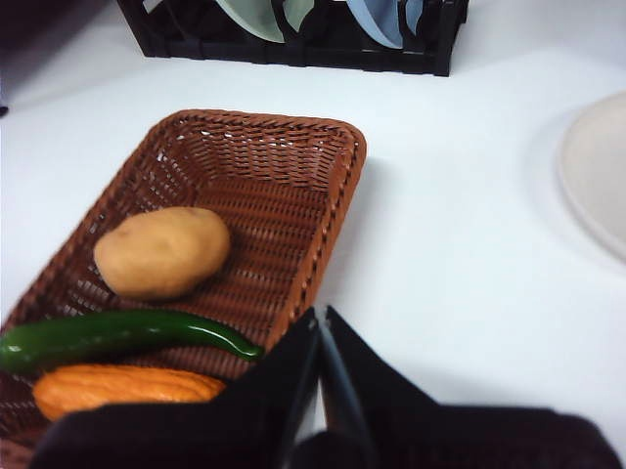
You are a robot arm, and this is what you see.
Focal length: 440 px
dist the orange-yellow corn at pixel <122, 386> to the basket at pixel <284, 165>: 21.6 centimeters
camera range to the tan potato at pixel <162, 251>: 29.7 centimeters
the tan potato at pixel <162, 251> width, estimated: 6.2 centimeters
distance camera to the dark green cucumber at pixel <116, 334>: 28.4 centimeters
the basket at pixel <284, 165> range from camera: 38.8 centimeters
